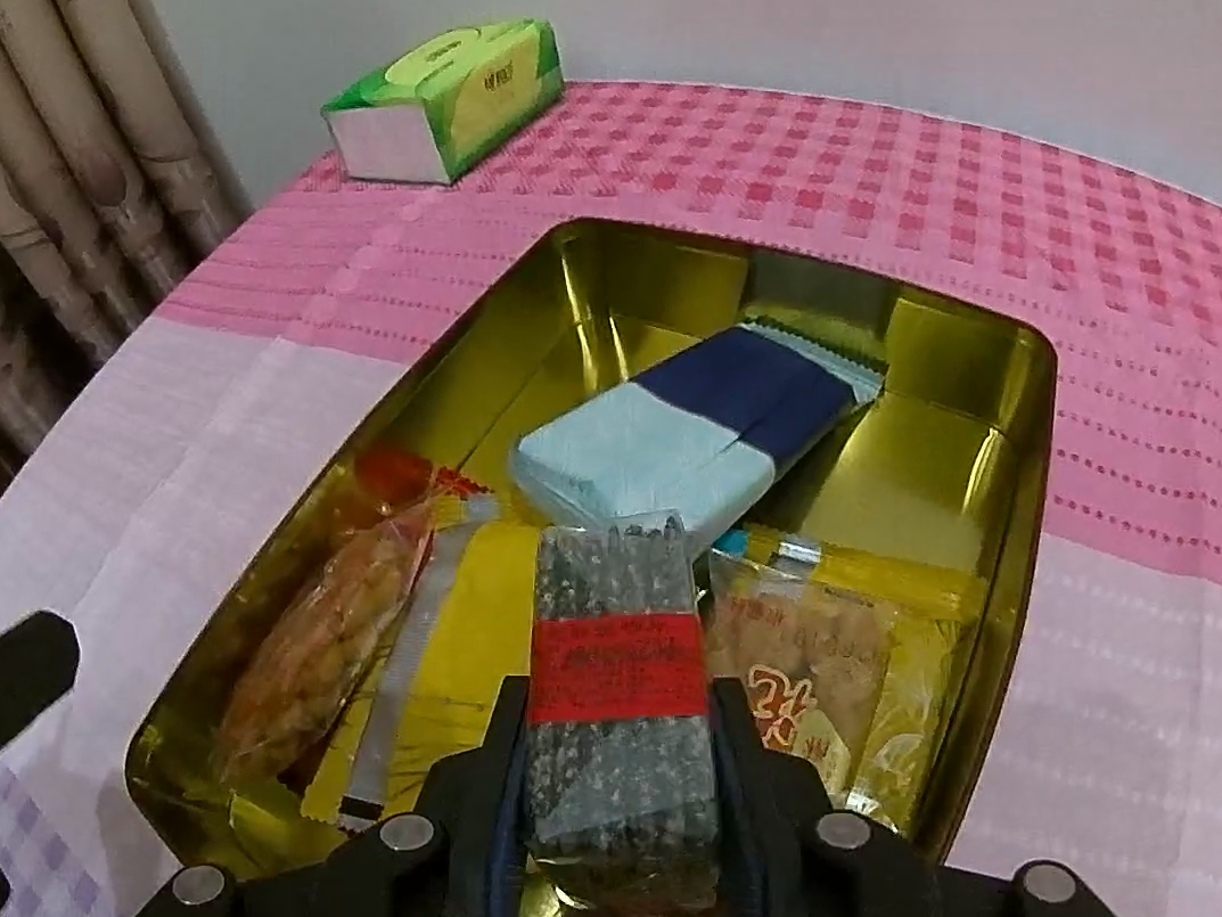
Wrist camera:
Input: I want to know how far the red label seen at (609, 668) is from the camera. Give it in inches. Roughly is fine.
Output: 4 inches
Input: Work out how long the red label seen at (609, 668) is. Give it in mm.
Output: 26 millimeters
